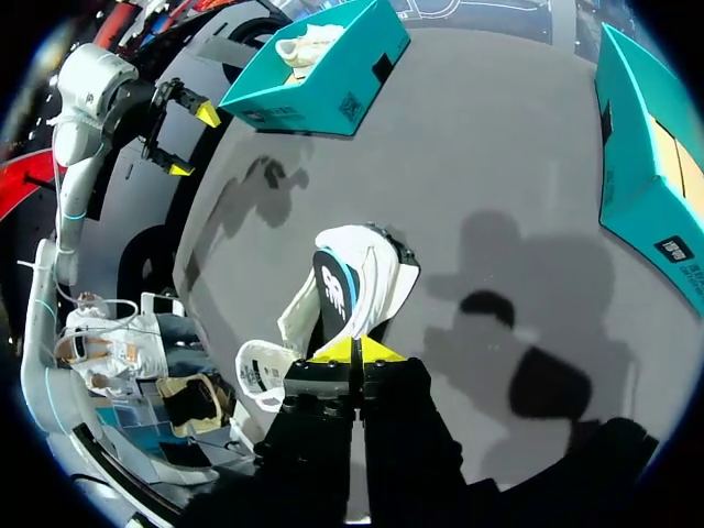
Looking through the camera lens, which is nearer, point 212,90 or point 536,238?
point 536,238

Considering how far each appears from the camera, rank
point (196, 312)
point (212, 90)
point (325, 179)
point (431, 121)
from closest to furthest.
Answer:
point (431, 121) < point (325, 179) < point (196, 312) < point (212, 90)

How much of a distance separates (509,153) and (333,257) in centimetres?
25.9

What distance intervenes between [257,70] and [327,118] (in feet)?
1.24

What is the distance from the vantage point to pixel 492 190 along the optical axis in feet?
0.80

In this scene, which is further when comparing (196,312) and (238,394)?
(196,312)

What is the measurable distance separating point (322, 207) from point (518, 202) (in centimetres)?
28.8

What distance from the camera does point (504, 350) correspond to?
0.21 metres

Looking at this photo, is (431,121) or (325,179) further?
(325,179)

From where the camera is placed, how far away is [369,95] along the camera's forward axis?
0.34 m

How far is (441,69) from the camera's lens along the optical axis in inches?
11.73

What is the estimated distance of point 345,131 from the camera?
358 mm

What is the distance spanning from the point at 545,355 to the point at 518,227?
15.6 centimetres

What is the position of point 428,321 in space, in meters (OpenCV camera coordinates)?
(0.085, 0.081, 0.262)

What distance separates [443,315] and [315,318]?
0.16 metres

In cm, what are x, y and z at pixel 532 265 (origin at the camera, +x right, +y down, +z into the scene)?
(19.9, 1.4, 20.9)

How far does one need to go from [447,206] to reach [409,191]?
0.06 meters

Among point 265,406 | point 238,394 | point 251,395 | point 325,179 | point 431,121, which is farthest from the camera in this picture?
point 238,394

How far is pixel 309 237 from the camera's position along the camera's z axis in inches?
14.72

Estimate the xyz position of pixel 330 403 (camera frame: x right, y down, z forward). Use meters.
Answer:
(-0.009, 0.051, 0.068)

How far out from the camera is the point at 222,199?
568 mm

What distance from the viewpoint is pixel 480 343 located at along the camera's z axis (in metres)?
0.23

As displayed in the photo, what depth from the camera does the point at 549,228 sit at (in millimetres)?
203
